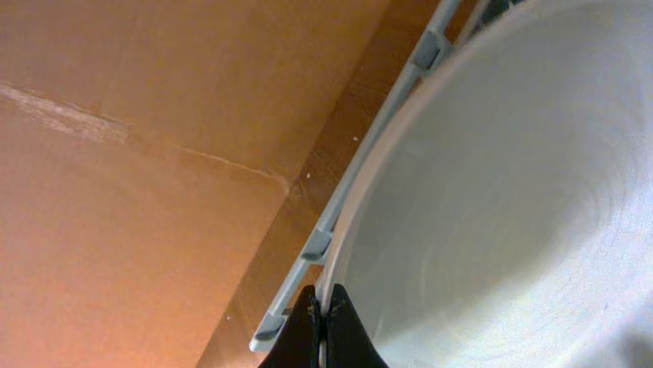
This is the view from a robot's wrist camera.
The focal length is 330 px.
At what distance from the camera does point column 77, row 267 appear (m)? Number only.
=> 0.378
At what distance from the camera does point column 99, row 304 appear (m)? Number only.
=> 0.414
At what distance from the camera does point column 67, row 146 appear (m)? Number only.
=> 0.316
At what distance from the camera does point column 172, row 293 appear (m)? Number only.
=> 0.458
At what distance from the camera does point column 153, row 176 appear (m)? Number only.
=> 0.362
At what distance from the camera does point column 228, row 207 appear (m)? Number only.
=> 0.422
